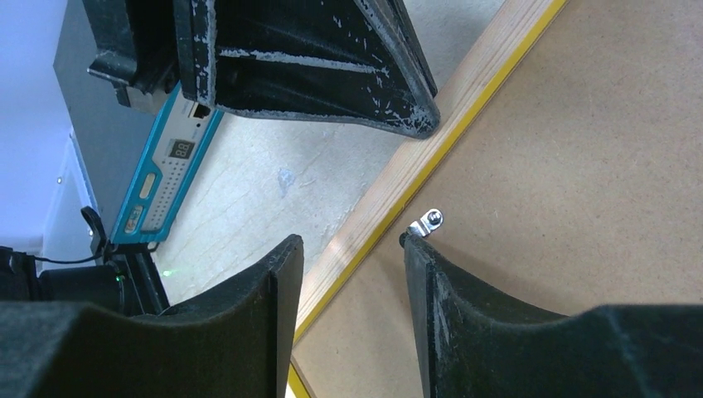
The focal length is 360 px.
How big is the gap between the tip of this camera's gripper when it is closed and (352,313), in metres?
0.044

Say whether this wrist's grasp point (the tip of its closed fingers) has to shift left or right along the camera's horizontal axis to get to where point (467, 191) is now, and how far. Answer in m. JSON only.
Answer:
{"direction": "right", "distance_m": 0.044}

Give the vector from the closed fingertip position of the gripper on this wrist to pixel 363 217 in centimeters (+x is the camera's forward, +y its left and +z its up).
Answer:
(1.1, -0.4, 1.0)

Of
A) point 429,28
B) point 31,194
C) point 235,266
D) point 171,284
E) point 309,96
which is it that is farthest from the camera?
point 31,194

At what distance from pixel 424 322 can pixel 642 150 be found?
84mm

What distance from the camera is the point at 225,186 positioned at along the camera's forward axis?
264 mm

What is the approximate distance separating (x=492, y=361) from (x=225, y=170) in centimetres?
24.5

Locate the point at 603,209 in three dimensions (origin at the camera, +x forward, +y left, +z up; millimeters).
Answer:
(113, -78, -1)

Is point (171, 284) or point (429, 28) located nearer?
point (429, 28)

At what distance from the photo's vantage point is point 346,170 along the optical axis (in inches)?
7.56

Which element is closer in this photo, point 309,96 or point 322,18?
point 322,18

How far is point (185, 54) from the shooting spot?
96 millimetres

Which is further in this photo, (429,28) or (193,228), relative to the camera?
(193,228)

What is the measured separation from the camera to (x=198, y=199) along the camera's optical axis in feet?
0.943

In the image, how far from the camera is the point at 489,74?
127 mm

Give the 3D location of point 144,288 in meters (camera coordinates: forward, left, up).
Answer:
(0.331, 0.198, -0.078)

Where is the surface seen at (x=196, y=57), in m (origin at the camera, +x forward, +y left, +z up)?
(0.097, 0.044, 0.040)

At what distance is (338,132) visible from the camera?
0.646 ft

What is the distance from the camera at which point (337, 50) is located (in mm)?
109

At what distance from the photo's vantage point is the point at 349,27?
0.103 m

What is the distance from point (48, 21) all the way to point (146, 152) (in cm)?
30.4

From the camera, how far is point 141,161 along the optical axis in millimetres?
256

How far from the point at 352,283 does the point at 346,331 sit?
0.078 ft

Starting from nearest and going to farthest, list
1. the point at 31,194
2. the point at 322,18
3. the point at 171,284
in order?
the point at 322,18, the point at 171,284, the point at 31,194

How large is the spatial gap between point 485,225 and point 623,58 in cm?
6.8

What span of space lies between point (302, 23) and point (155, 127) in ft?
0.611

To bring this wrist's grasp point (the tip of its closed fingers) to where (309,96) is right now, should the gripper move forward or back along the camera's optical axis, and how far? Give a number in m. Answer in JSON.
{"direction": "back", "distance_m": 0.024}
